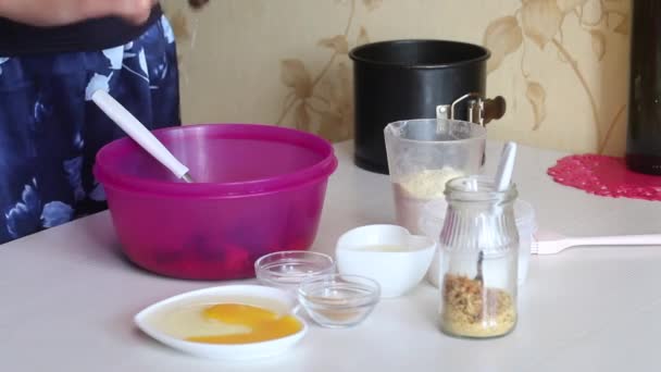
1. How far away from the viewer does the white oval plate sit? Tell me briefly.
From where the picture was taken, the white oval plate is about 4.7 feet away.
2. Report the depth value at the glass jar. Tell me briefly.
The glass jar is at a depth of 4.4 feet.
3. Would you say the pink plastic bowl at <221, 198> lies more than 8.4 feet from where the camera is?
no
